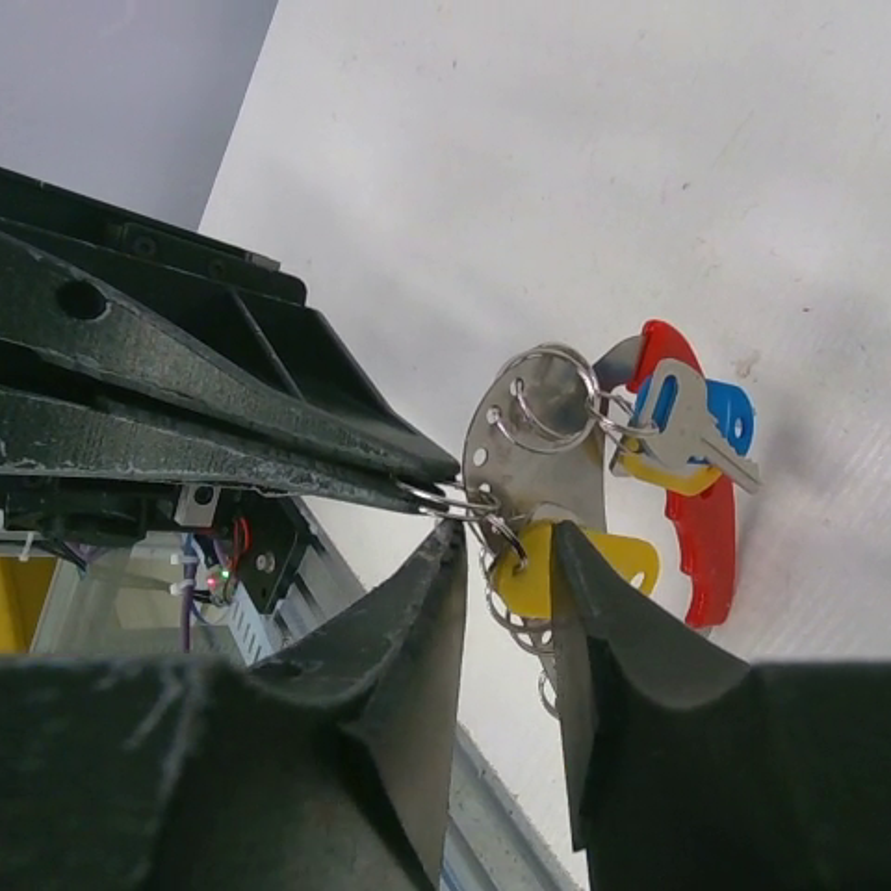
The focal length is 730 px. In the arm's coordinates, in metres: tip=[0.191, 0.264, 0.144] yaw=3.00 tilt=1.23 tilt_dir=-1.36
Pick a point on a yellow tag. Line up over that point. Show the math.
Yellow tag: at (687, 483)
Spot straight below the gripper: (525, 537)
Error right in the picture ≈ 0.006 m
Error up in the picture ≈ 0.018 m
Picture right, in the arm's axes = (cos(yaw), sin(yaw)) = (cos(3.00), sin(3.00)) = (-0.990, 0.141)
Picture up, in the arm's axes = (-sin(yaw), cos(yaw)) = (-0.141, -0.990)
Move = error right × picture right + error up × picture up = 0.006 × (-0.990, 0.141) + 0.018 × (-0.141, -0.990) = (-0.008, -0.017) m
Target = tip + move = (0.191, 0.264) + (-0.008, -0.017) = (0.183, 0.247) m
Distance to move = √((-0.008)² + (-0.017)²) = 0.019 m
Lined up already (within 0.02 m)? 0.019 < 0.02, so yes
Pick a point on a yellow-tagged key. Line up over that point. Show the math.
Yellow-tagged key: at (522, 589)
Spot straight below the gripper: (525, 537)
Error right in the picture ≈ -0.003 m
Error up in the picture ≈ -0.010 m
Picture right, in the arm's axes = (cos(yaw), sin(yaw)) = (cos(3.00), sin(3.00)) = (-0.990, 0.141)
Picture up, in the arm's axes = (-sin(yaw), cos(yaw)) = (-0.141, -0.990)
Move = error right × picture right + error up × picture up = -0.003 × (-0.990, 0.141) + (-0.010) × (-0.141, -0.990) = (0.004, 0.009) m
Target = tip + move = (0.191, 0.264) + (0.004, 0.009) = (0.195, 0.273) m
Distance to move = √(0.004² + 0.009²) = 0.010 m
Lined up already (within 0.02 m)? 0.010 < 0.02, so yes
